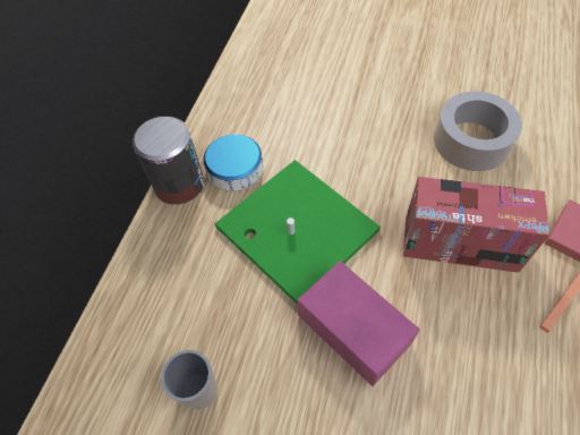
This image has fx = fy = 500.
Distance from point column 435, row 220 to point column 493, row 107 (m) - 0.267 m
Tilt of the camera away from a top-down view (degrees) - 32 degrees
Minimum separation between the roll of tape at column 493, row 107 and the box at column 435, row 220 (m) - 0.096 m
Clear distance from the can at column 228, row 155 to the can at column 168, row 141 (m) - 0.006 m
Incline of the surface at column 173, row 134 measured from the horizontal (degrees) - 0 degrees
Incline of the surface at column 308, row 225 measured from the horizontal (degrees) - 0 degrees
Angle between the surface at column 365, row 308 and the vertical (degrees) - 90 degrees
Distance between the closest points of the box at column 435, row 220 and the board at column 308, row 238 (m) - 0.033 m
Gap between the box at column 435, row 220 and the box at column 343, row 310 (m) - 0.082 m
